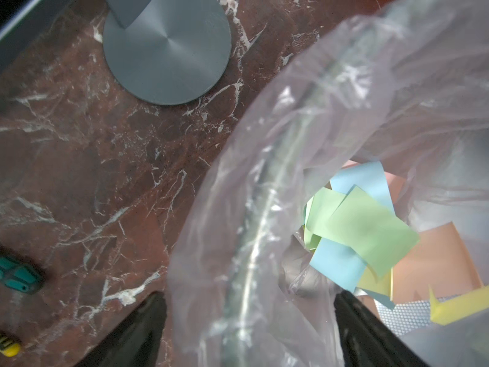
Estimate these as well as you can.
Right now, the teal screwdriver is 36.6 centimeters from the gripper tips.
